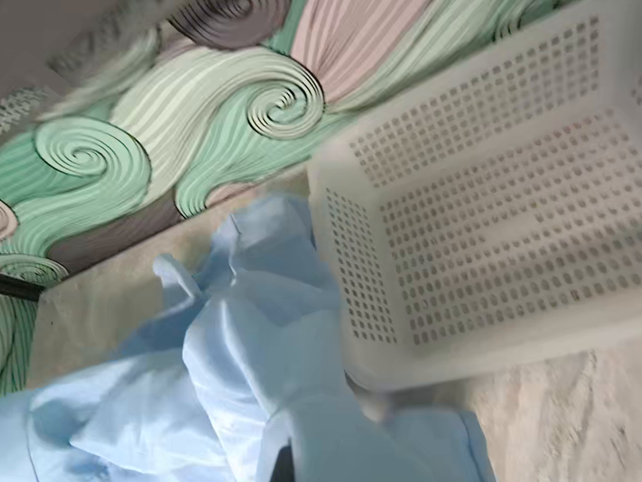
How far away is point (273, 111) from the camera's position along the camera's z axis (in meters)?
0.54

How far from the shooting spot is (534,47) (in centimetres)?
39.7

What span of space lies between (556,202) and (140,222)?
0.65 metres

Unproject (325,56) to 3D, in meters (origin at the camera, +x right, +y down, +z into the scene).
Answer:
(0.004, -0.213, 0.484)

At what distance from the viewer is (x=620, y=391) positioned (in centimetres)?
34.7

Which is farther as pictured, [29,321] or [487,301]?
[29,321]

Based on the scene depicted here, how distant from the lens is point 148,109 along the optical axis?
509 mm

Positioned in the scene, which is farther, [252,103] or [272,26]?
[252,103]

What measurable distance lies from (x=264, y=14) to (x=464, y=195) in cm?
29.5

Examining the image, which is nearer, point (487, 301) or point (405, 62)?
point (487, 301)

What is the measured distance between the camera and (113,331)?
676 mm

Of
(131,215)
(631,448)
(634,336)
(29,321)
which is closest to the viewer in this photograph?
(634,336)

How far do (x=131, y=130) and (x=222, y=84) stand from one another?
0.15 meters

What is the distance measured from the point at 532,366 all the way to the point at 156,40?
1.664 feet

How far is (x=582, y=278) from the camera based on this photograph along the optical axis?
387 mm

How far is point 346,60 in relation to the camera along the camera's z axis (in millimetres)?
492

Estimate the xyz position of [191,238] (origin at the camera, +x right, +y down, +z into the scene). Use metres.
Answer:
(-0.225, -0.004, 0.663)

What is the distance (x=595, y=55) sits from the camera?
1.332 feet

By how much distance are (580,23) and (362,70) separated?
8.95 inches

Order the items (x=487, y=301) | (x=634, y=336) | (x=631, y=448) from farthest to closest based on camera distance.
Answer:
(x=487, y=301)
(x=631, y=448)
(x=634, y=336)

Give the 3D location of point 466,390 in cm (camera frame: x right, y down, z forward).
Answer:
(14.3, 14.0, 39.8)

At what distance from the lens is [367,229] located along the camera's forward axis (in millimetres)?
485

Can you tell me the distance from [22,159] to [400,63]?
551mm
